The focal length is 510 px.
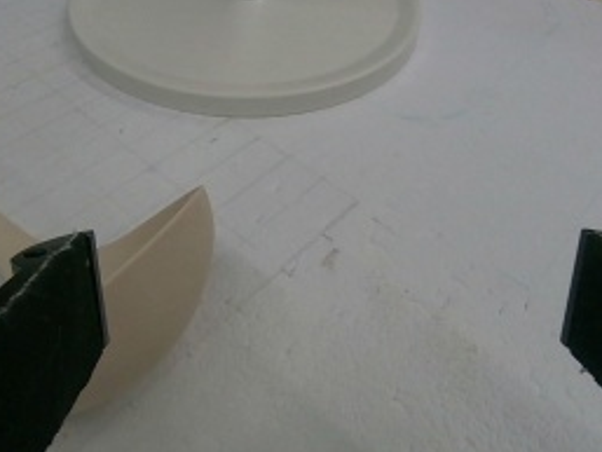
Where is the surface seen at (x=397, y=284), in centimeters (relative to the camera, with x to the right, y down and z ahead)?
(3.5, 2.2, 18.9)

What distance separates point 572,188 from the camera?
8.96 inches

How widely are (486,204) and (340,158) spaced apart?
0.065m

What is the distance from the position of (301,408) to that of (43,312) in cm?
10.5

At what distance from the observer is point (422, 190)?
22.1cm

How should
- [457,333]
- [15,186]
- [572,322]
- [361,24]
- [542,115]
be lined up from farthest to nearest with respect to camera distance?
[361,24] → [542,115] → [15,186] → [457,333] → [572,322]

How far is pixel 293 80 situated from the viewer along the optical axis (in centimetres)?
24.8

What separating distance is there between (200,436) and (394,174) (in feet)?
0.443

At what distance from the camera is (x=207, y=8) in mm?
290

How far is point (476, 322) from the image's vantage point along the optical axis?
181 mm

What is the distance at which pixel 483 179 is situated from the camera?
0.748ft

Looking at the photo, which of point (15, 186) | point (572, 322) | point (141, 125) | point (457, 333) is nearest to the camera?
point (572, 322)

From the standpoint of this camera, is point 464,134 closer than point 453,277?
No

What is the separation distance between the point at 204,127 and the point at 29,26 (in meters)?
0.142

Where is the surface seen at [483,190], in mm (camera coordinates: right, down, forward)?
(78, -15, 223)

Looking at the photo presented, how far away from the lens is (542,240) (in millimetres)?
207

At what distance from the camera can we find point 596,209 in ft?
0.722

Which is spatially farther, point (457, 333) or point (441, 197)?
point (441, 197)

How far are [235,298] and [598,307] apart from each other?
4.71 inches

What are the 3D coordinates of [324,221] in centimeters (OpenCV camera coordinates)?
(0.9, -0.2, 20.7)

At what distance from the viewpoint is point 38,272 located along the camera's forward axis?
70 mm

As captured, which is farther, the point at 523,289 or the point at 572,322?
the point at 523,289

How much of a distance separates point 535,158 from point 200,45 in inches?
6.87
